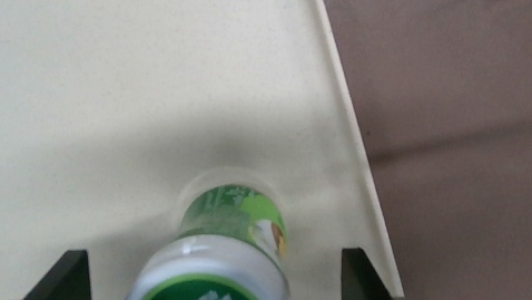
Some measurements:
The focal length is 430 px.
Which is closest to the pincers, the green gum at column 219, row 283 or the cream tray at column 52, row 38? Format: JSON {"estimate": "green gum"}
